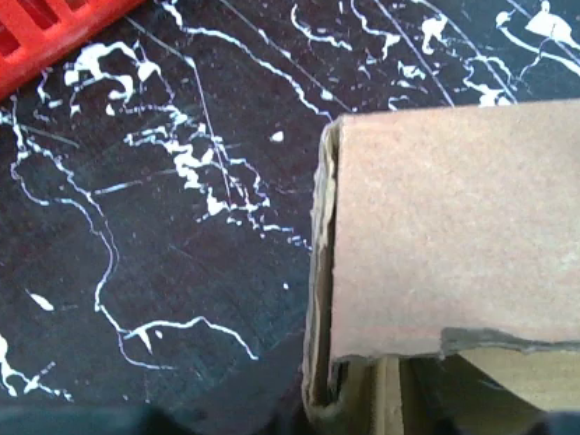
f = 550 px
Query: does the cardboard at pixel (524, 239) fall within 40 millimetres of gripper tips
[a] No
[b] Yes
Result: a
